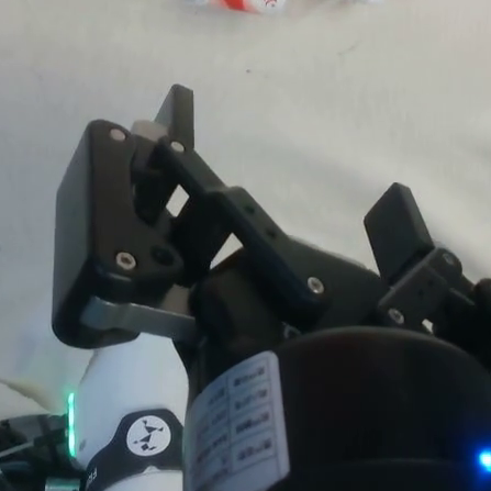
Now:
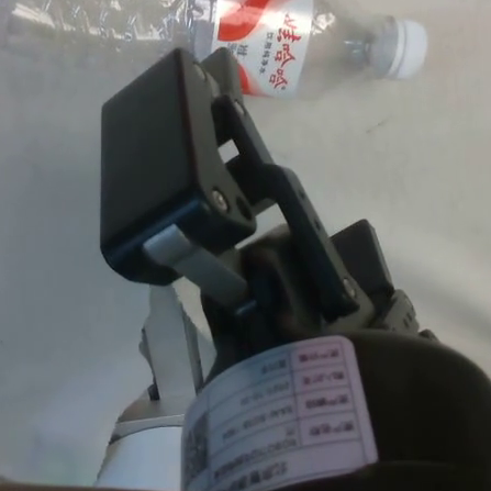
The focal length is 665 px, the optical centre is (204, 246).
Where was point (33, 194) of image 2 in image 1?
[36, 104]
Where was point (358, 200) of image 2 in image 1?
[329, 118]
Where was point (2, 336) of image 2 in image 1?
[1, 241]
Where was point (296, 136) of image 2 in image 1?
[277, 56]
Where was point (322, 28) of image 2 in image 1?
out of view
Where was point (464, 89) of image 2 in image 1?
[425, 17]
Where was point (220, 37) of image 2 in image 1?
out of view
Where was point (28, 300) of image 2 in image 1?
[26, 206]
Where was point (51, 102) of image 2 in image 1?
[57, 15]
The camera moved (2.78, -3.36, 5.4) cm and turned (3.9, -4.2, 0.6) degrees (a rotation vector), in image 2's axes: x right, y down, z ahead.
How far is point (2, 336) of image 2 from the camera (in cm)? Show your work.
In image 1: (1, 241)
Lens distortion: small
With the camera's turn undone = (1, 241) rotated by (-3.9, 4.2, -0.6) degrees = (53, 288)
Disparity in x = 53 - 2 = 51 px
Pixels from centre = 53 - 204 = -151 px
Depth = (focal length * move right - pixels from centre * move ahead) / disparity = (665 * 2.78 - (-151) * 5.4) / 51 = (1848.7 - (-815.4)) / 51 = 2664.1 / 51 = 52.2 cm
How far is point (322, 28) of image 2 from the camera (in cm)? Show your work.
In image 1: out of view, so can't triangulate
Depth ≈ 33.6 cm
